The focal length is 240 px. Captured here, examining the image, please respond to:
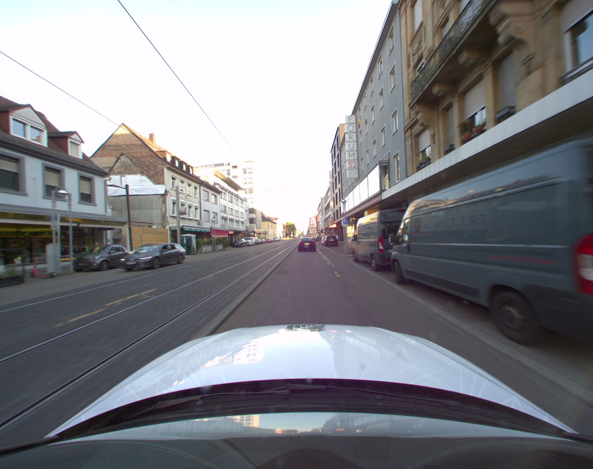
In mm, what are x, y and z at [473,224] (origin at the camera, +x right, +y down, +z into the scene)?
(2903, -161, 3805)

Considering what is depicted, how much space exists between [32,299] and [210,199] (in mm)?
36471

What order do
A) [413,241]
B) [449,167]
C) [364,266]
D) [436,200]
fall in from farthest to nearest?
[364,266] → [449,167] → [413,241] → [436,200]

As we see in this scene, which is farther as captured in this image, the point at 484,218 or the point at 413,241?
the point at 413,241

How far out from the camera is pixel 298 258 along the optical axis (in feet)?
54.3

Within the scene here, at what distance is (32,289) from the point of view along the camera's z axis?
927 cm

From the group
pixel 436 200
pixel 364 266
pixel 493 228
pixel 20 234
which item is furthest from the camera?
pixel 20 234

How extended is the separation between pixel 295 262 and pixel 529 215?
37.5 ft

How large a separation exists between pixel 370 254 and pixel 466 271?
20.6ft

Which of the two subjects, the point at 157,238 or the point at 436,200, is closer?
the point at 436,200

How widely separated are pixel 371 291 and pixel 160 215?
28.3 metres

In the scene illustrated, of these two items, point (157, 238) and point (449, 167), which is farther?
point (157, 238)

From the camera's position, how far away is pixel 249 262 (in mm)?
13923

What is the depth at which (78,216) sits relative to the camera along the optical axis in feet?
51.7

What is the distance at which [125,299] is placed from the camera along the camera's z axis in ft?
20.1

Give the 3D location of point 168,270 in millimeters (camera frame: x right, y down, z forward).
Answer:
(-6576, 1812, 12339)

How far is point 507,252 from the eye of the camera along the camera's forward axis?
10.2 ft

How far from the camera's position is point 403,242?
21.4ft

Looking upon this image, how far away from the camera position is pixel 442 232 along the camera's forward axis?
4663 mm

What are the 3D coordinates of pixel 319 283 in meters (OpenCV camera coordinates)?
(0.74, 1.55, 7.52)

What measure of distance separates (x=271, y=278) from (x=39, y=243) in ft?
55.8

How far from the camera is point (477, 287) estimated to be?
3.76 metres

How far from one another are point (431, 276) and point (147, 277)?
10.3 m
